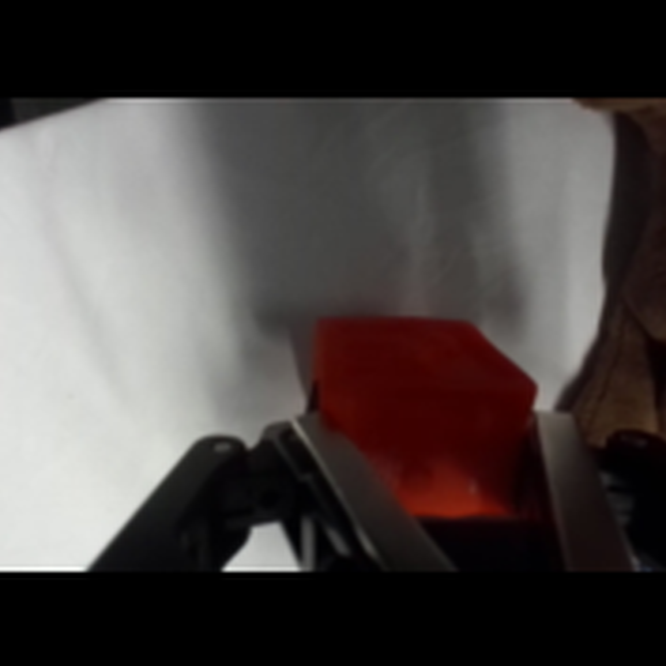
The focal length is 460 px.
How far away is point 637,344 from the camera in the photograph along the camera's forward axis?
172 mm

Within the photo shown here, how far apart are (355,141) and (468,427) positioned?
106 millimetres

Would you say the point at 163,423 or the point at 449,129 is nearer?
the point at 449,129

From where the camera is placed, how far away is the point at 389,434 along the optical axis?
110mm

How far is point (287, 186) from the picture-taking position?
165 mm

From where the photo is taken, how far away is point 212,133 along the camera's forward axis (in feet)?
0.516

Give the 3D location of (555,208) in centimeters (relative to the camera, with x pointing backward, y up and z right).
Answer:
(-17.3, 4.6, 8.1)

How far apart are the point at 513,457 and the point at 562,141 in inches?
4.61

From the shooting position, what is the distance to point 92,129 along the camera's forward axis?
154 millimetres

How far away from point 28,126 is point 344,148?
11.0 cm

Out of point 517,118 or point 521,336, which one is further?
point 521,336

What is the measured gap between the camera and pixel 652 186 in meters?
0.157

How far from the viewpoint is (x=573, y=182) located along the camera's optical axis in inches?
6.73

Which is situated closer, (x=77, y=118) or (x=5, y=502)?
(x=77, y=118)

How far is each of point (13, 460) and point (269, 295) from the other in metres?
0.137

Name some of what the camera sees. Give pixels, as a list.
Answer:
- red cube (423, 393)

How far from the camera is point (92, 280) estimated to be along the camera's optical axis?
0.558ft

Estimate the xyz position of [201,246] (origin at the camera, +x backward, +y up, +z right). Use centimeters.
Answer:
(-16.9, 3.3, -5.0)
